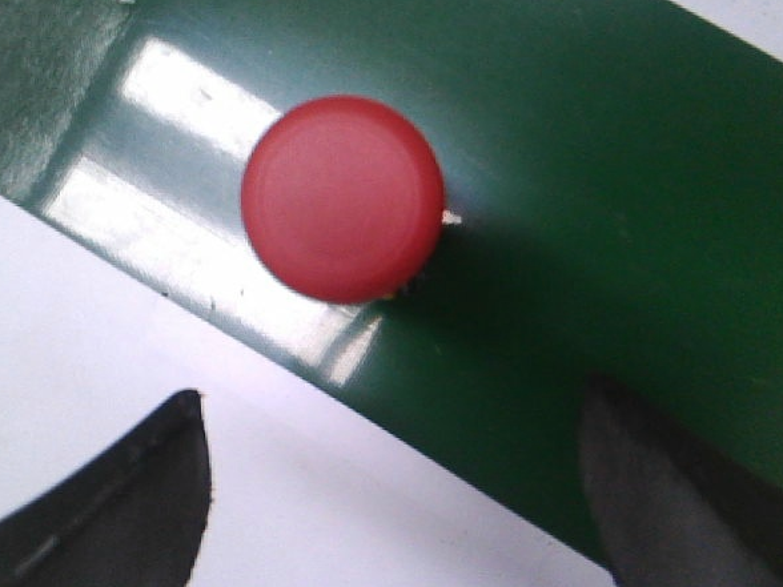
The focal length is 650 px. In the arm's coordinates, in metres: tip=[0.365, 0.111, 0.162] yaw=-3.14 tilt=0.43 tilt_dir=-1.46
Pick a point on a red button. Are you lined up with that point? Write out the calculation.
Red button: at (344, 183)
Where the gripper would land: (411, 379)
Gap right in the picture: about -0.007 m
Gap up in the picture: about 0.042 m
Picture right, in the arm's axes = (cos(yaw), sin(yaw)) = (cos(-3.14), sin(-3.14)) = (-1.000, -0.002)
Picture up, in the arm's axes = (-sin(yaw), cos(yaw)) = (0.002, -1.000)
Move = gap right * picture right + gap up * picture up = -0.007 * (-1.000, -0.002) + 0.042 * (0.002, -1.000) = (0.007, -0.042) m
Target = tip + move = (0.365, 0.111) + (0.007, -0.042) = (0.372, 0.069) m
Length of the move = sqrt(0.007^2 + (-0.042)^2) = 0.043 m
Lined up (within 0.02 m)? 0.043 >= 0.02, so no
